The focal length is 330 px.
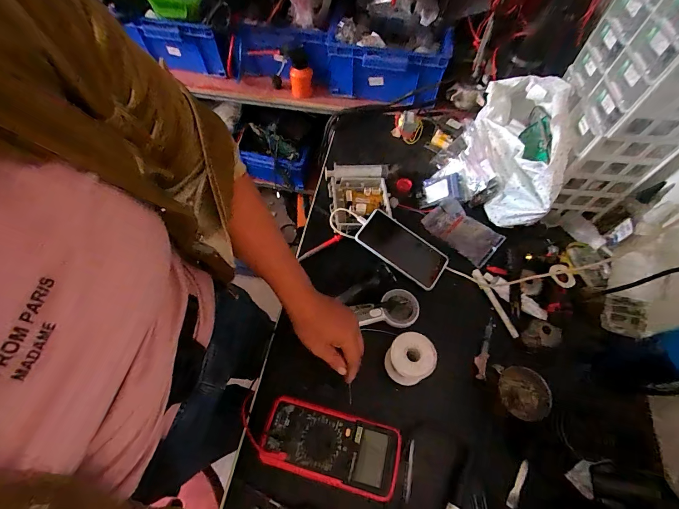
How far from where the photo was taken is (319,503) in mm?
436

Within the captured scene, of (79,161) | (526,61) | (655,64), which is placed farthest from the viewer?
(526,61)

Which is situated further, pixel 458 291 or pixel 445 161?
pixel 445 161

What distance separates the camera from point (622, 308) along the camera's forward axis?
53.2cm

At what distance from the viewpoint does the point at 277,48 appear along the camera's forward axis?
2.687ft

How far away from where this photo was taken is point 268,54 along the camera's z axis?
2.737 ft

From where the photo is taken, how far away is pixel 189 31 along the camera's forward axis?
2.763ft

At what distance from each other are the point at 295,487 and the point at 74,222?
1.444 feet

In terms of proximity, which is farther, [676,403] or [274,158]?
[274,158]

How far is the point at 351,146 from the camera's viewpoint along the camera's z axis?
2.549 feet

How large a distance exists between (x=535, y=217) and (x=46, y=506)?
2.190 feet

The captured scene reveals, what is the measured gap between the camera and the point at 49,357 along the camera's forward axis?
0.171m

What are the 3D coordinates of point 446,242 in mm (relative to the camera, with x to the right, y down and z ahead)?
(203, -23, 620)

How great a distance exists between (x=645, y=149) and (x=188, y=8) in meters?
1.006

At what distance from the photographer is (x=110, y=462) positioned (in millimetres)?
241

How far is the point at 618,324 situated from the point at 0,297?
0.725m

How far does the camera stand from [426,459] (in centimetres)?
47.1

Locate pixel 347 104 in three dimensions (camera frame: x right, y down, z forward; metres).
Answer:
(0.021, -0.400, 0.873)

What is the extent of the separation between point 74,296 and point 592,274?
723mm

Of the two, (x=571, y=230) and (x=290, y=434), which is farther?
(x=571, y=230)

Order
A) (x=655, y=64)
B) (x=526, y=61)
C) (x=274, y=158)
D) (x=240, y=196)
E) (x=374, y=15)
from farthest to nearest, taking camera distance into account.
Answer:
(x=274, y=158), (x=374, y=15), (x=526, y=61), (x=655, y=64), (x=240, y=196)

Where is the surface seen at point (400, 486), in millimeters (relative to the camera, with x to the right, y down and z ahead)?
(81, 309, 437)

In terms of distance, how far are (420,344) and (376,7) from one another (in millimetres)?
812
